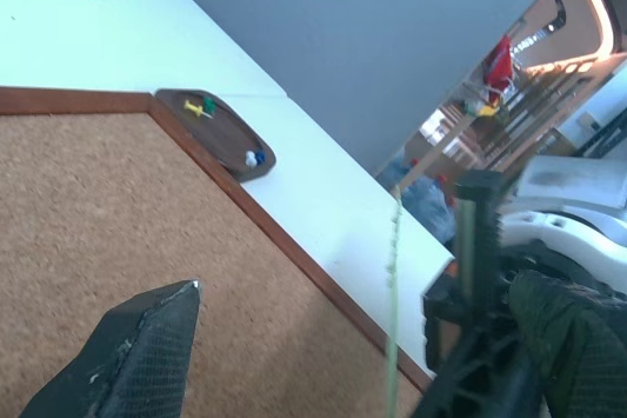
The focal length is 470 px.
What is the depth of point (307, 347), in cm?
24.0
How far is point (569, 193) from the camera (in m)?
0.181
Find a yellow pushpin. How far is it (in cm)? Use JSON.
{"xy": [188, 104], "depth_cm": 34.8}
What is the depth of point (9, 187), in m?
0.182
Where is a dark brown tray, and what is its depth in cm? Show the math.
Location: (225, 135)
Edge pixels: (180, 90), (263, 173)
Size in pixels = sqrt((263 - 180)^2 + (173 - 90)^2) = 117 px
Real size: about 9.2 cm
Distance = focal length * real size / size in pixels = 470 * 9.2 / 117 = 37.0 cm
